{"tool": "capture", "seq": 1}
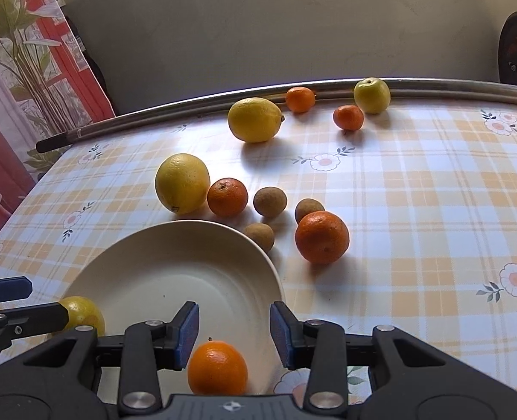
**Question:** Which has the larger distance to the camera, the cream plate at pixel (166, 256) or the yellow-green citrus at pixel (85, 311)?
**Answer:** The cream plate

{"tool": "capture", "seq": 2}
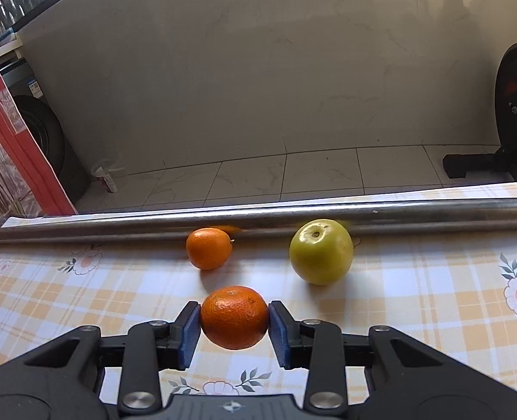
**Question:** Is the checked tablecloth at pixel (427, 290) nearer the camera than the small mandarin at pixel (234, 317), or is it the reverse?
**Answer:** The small mandarin

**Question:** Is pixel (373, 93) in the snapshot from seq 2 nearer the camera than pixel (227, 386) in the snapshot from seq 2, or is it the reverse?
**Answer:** Pixel (227, 386) in the snapshot from seq 2

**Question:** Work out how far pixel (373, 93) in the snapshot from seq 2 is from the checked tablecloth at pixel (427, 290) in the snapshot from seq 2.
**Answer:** Approximately 108.2 centimeters

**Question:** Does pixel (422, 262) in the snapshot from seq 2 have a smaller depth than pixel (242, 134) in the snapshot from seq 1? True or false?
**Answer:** True

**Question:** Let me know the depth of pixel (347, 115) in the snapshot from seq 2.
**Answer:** Approximately 119.0 centimeters

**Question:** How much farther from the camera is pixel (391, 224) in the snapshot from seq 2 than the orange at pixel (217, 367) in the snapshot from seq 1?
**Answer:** 9.2 centimeters

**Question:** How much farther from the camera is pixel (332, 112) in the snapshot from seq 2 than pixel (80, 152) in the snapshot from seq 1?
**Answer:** 66.8 centimeters

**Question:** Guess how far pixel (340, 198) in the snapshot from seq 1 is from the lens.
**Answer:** Approximately 28.3 centimeters

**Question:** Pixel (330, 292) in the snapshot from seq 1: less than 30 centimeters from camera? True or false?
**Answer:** True

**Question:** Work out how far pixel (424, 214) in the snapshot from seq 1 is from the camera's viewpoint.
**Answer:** Approximately 24.5 centimeters

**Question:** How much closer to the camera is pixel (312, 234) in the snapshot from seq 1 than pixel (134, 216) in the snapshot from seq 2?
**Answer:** 10.4 centimeters

